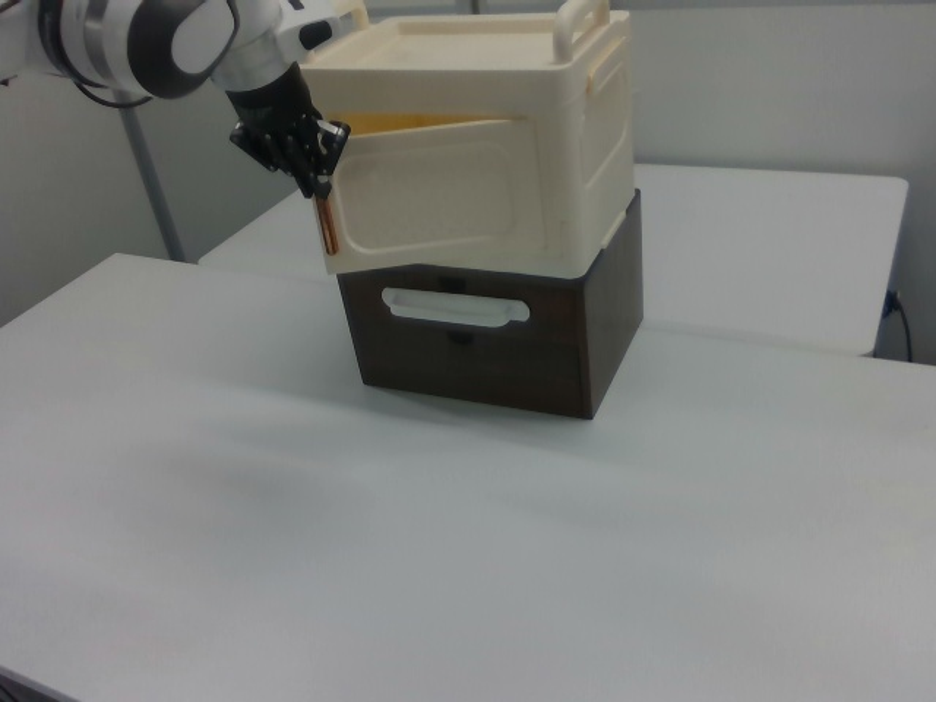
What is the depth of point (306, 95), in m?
0.875
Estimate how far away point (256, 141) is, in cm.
93.9
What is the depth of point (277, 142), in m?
0.916
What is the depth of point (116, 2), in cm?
68.0
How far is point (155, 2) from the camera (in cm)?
68.0
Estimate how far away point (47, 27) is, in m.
0.712
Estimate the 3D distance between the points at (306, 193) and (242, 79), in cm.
19.2
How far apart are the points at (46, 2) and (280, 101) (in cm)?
21.4
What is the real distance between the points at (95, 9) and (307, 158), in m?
0.276
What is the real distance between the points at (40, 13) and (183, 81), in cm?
12.6
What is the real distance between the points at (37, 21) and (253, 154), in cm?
26.7
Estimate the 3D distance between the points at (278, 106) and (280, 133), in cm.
6.1
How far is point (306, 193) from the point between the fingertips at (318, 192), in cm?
1.6
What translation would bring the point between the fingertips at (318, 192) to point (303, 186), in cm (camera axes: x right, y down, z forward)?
-1.3, -0.3, -2.0
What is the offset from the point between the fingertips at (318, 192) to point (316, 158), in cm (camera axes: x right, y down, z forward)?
0.6, -2.8, -4.3
